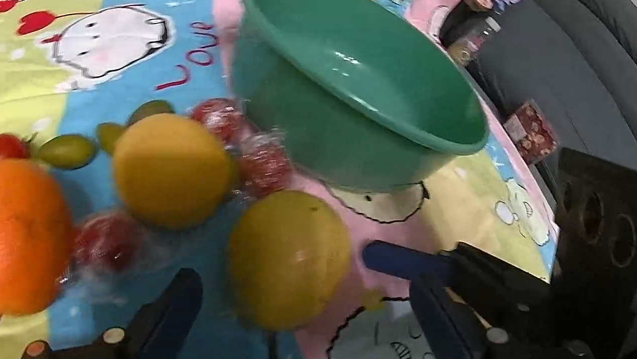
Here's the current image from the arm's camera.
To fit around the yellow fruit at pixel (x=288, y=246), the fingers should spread 49 millimeters.
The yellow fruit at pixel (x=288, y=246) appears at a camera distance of 117 millimeters.
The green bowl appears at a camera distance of 131 millimeters.
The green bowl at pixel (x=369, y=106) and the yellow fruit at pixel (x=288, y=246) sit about 69 millimeters from each other.
